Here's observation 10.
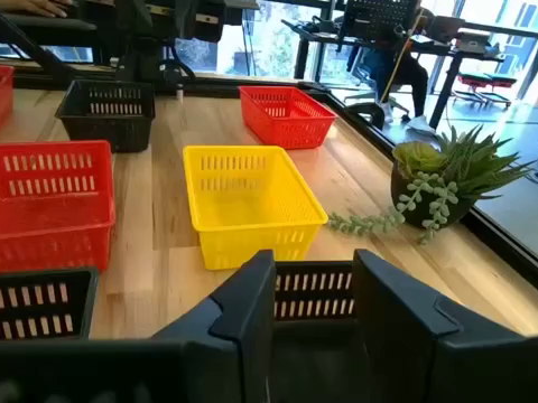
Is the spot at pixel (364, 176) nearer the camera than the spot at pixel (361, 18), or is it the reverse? spot at pixel (364, 176)
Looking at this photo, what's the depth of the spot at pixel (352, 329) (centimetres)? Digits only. 28.7
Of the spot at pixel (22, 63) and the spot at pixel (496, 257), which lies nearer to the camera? spot at pixel (496, 257)
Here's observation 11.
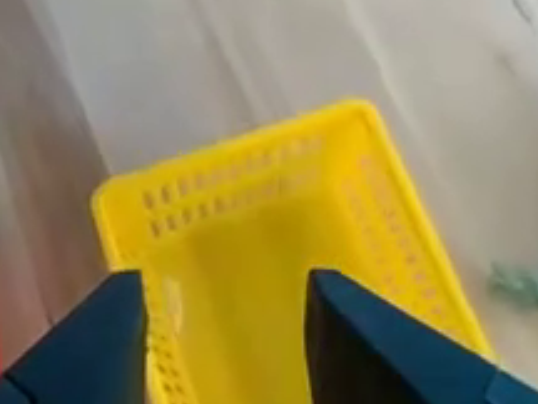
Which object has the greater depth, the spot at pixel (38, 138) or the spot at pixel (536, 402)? spot at pixel (38, 138)
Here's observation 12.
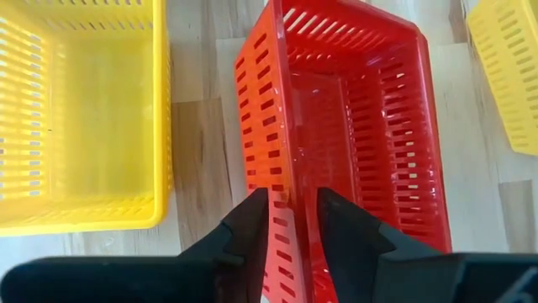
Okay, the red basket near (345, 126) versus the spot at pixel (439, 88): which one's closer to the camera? red basket near (345, 126)
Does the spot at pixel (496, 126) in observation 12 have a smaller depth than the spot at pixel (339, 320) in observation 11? no
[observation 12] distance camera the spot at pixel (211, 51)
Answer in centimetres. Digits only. 22.8
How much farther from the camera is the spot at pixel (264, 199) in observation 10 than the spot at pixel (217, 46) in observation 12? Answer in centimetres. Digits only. 21.0
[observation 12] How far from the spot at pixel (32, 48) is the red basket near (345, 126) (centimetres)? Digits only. 23.9
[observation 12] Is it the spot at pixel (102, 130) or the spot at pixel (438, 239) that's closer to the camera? spot at pixel (438, 239)
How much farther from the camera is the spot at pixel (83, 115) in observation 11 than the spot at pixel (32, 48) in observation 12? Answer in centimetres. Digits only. 17.8
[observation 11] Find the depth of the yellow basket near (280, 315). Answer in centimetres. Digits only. 34.9
